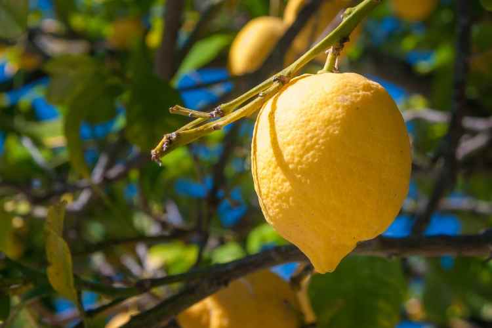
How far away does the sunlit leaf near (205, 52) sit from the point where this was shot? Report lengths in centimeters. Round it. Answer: 90 centimeters.
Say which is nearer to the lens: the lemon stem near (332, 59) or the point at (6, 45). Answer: The lemon stem near (332, 59).
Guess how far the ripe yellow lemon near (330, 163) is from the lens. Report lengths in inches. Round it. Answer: 17 inches.
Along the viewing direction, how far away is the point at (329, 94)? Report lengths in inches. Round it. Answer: 17 inches.
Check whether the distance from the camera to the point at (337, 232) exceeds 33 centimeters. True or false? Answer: True.
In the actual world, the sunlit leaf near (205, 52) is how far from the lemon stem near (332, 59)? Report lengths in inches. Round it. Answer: 18 inches.
